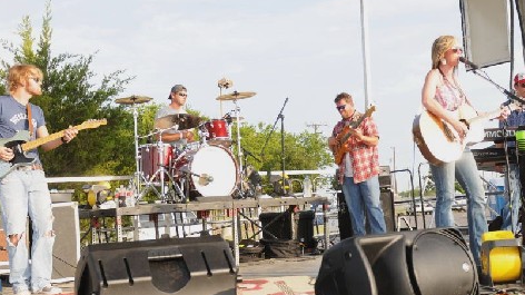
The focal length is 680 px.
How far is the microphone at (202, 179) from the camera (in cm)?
737.9
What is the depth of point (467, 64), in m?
4.67
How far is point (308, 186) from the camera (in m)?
8.63
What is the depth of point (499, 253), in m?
3.86
